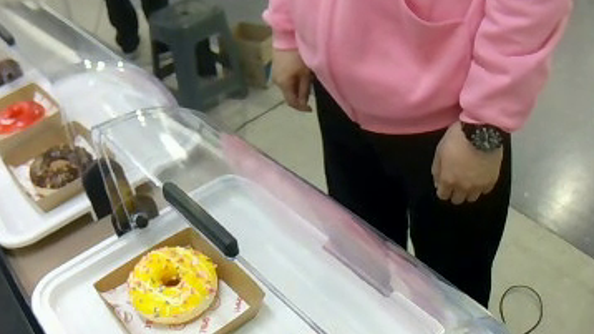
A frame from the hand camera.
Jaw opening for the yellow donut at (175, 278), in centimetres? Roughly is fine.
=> About 9 cm.
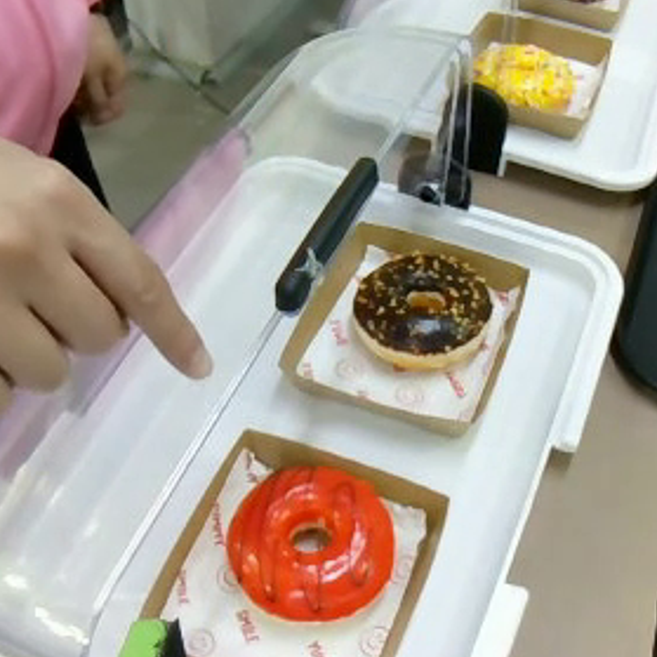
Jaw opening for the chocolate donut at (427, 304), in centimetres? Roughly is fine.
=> About 9 cm.
